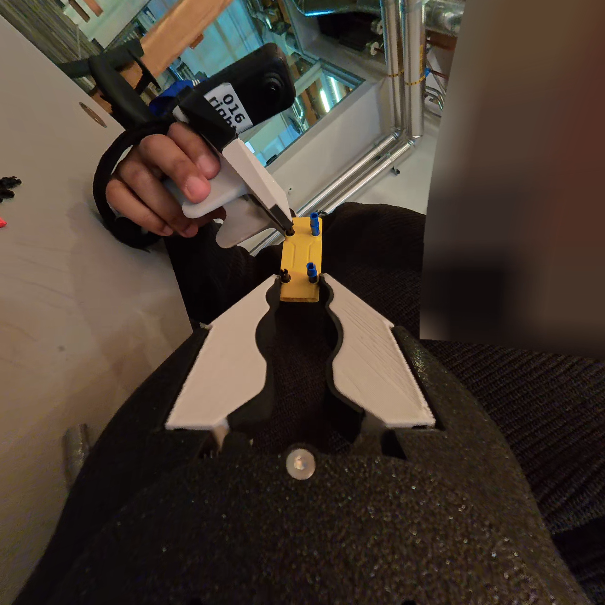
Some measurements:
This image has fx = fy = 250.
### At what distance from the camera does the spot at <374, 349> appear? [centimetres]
Roughly 8.5 centimetres.

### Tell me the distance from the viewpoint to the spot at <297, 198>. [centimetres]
316.7 centimetres from the camera.

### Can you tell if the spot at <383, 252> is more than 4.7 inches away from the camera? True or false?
true

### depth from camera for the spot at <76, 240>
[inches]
I'd say 7.0 inches.

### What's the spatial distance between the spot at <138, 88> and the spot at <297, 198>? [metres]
Somewhere around 1.791 metres.

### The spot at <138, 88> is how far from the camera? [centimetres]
Somewhere near 171.8 centimetres.

